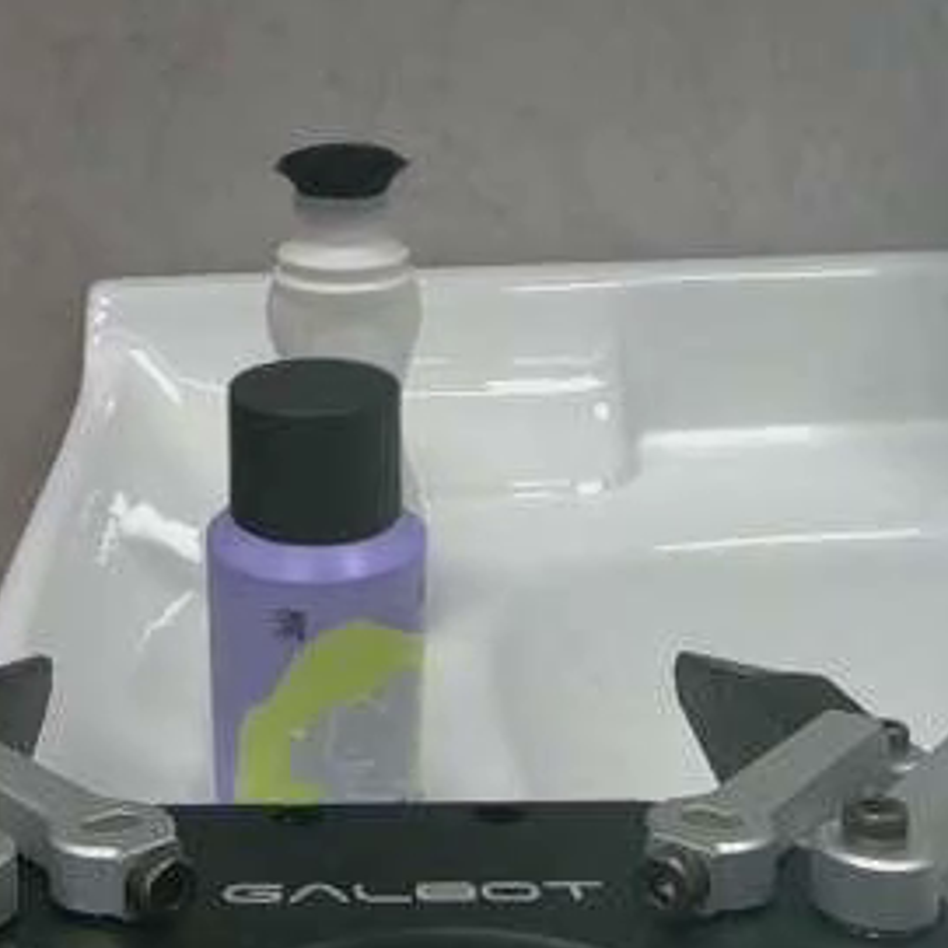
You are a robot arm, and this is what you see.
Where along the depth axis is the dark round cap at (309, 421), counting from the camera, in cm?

27.1 cm

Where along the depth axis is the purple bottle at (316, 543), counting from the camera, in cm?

27.3 cm

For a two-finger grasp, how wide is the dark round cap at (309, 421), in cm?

3.4 cm

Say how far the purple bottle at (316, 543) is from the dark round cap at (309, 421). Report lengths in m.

0.024 m

